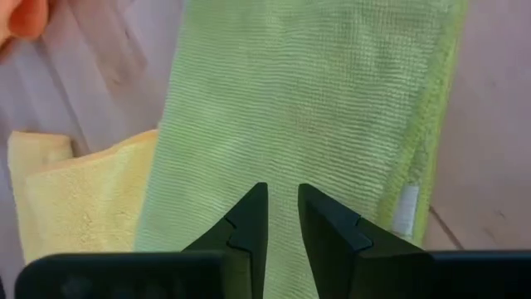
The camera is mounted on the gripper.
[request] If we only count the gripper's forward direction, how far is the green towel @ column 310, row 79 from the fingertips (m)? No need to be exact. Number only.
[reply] 0.04
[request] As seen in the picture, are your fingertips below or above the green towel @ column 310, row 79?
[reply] below
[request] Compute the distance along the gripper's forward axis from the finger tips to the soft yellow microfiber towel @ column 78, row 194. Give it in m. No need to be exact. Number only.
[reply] 0.08
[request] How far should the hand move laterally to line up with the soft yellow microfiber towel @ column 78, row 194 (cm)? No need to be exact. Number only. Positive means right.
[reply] -15
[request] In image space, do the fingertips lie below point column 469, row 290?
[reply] no
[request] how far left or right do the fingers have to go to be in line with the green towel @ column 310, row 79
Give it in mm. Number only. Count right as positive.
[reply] 12
